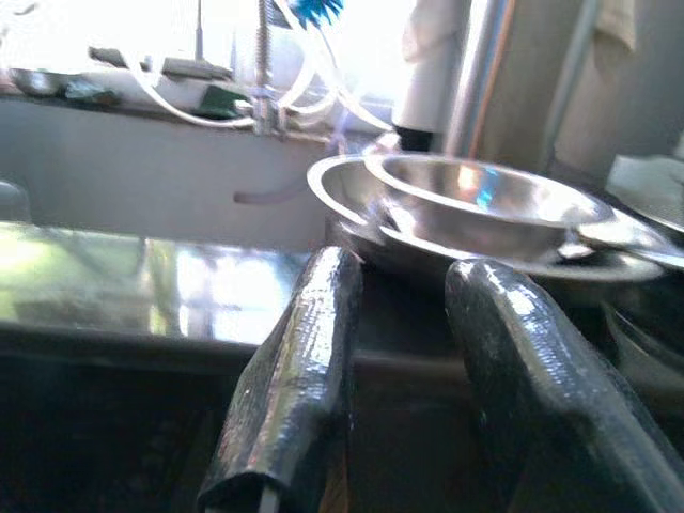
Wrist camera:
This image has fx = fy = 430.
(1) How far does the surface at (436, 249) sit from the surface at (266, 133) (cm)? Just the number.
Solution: 35.7
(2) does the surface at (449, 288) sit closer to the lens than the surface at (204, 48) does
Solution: Yes
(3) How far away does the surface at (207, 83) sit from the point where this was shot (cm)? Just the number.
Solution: 60.1
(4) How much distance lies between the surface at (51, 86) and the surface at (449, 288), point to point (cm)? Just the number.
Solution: 66.5
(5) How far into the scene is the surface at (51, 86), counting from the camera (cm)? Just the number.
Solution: 57.1
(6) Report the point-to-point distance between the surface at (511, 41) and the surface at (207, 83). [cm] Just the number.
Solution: 40.5
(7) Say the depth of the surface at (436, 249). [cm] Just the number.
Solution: 17.8
